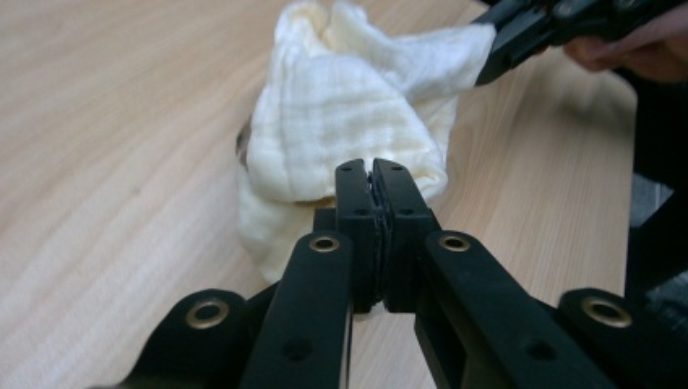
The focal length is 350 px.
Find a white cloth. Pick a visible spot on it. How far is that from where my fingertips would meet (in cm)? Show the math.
Where the fingertips would meet: at (375, 200), depth ≈ 11.2 cm
White cloth: at (359, 99), depth ≈ 11.9 cm
Forward = object depth − fingertip depth = 11.9 − 11.2 = 0.7 cm
Right of the fingertips ≈ -0.5 cm
Down from the fingertips ≈ -3.4 cm
Distance = √(forward² + right² + down²) = √(0.7² + (-0.5)² + (-3.4)²) = 3.5 cm
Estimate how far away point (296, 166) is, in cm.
12.4
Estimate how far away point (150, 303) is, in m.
0.138
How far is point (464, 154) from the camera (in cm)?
22.5
